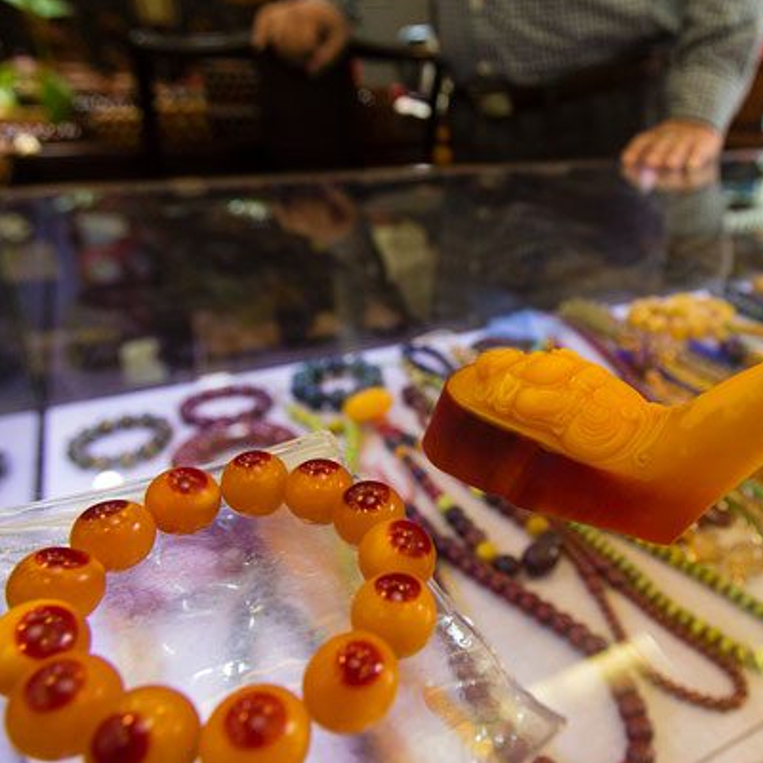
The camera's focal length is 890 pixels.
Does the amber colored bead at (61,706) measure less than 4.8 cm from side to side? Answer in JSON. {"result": true}
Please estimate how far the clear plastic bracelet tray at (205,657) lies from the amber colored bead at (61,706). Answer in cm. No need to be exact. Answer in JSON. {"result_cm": 3}
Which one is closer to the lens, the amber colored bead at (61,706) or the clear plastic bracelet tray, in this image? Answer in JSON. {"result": "amber colored bead"}
